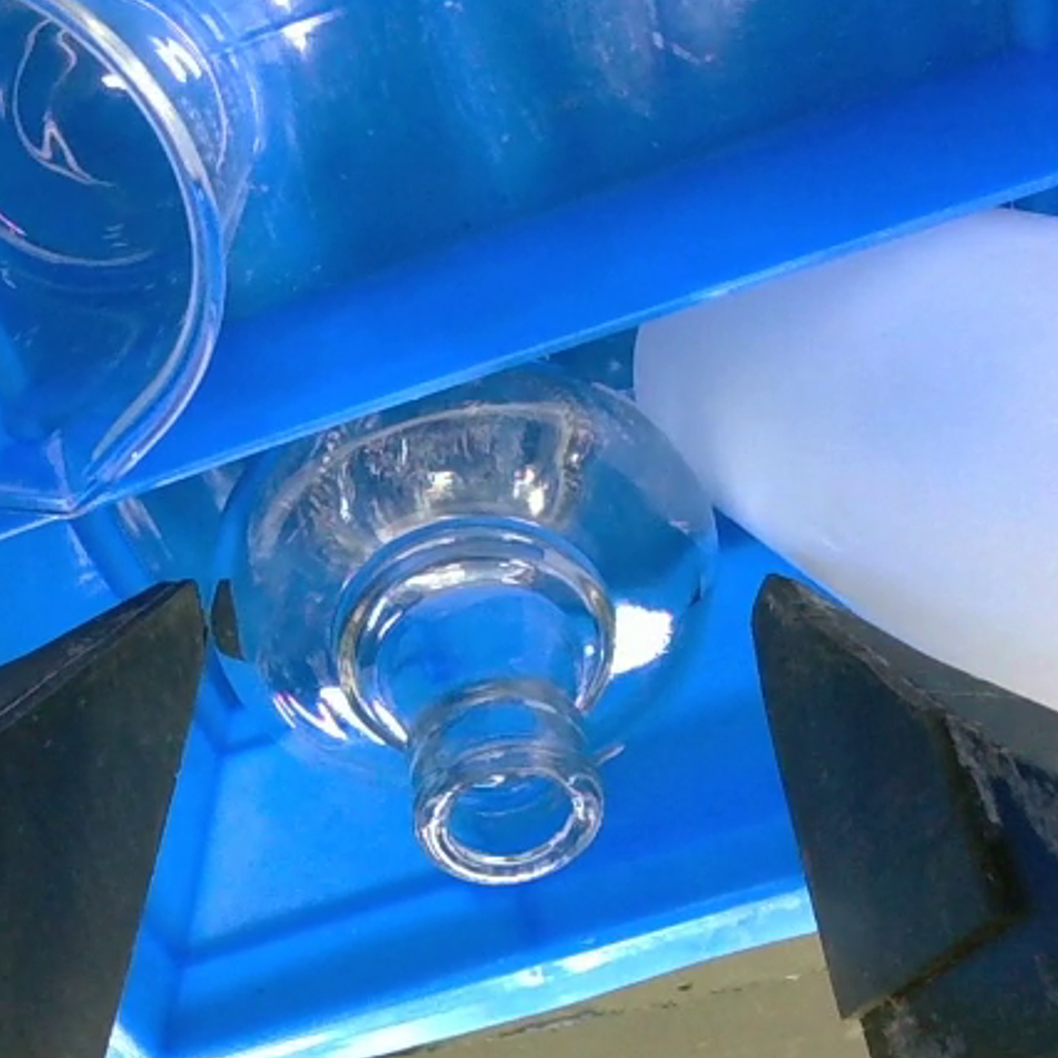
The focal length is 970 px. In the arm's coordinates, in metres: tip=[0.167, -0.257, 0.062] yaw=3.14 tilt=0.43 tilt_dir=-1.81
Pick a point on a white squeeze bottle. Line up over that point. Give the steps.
White squeeze bottle: at (982, 418)
Where the gripper would land: (473, 605)
Offset right in the image ~ 0.059 m
Offset up in the image ~ 0.038 m
Image right, in the arm's axes = (cos(yaw), sin(yaw)) = (cos(3.14), sin(3.14)) = (-1.000, 0.002)
Image up, in the arm's axes = (-sin(yaw), cos(yaw)) = (-0.002, -1.000)
Move = offset right * image right + offset up * image up = 0.059 * (-1.000, 0.002) + 0.038 * (-0.002, -1.000) = (-0.059, -0.038) m
New position = tip + move = (0.167, -0.257) + (-0.059, -0.038) = (0.108, -0.295) m
Length of the move = sqrt((-0.059)**2 + (-0.038)**2) = 0.070 m
Lined up already (within 0.02 m)? 0.070 >= 0.02, so no
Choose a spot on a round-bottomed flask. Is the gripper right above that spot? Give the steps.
Round-bottomed flask: at (468, 572)
Where the gripper would land: (473, 605)
Offset right in the image ~ -0.002 m
Offset up in the image ~ 0.016 m
Image right, in the arm's axes = (cos(yaw), sin(yaw)) = (cos(3.14), sin(3.14)) = (-1.000, 0.002)
Image up, in the arm's axes = (-sin(yaw), cos(yaw)) = (-0.002, -1.000)
Move = offset right * image right + offset up * image up = -0.002 * (-1.000, 0.002) + 0.016 * (-0.002, -1.000) = (0.002, -0.016) m
New position = tip + move = (0.167, -0.257) + (0.002, -0.016) = (0.169, -0.273) m
Length of the move = sqrt(0.002**2 + (-0.016)**2) = 0.016 m
Lined up (within 0.02 m)? 0.016 < 0.02, so yes
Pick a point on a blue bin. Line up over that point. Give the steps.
Blue bin: at (1026, 43)
Where the gripper would land: (473, 605)
Offset right in the image ~ 0.094 m
Offset up in the image ~ 0.076 m
Image right, in the arm's axes = (cos(yaw), sin(yaw)) = (cos(3.14), sin(3.14)) = (-1.000, 0.002)
Image up, in the arm's axes = (-sin(yaw), cos(yaw)) = (-0.002, -1.000)
Move = offset right * image right + offset up * image up = 0.094 * (-1.000, 0.002) + 0.076 * (-0.002, -1.000) = (-0.094, -0.076) m
New position = tip + move = (0.167, -0.257) + (-0.094, -0.076) = (0.073, -0.333) m
Length of the move = sqrt((-0.094)**2 + (-0.076)**2) = 0.121 m
Lined up already (within 0.02 m)? 0.121 >= 0.02, so no
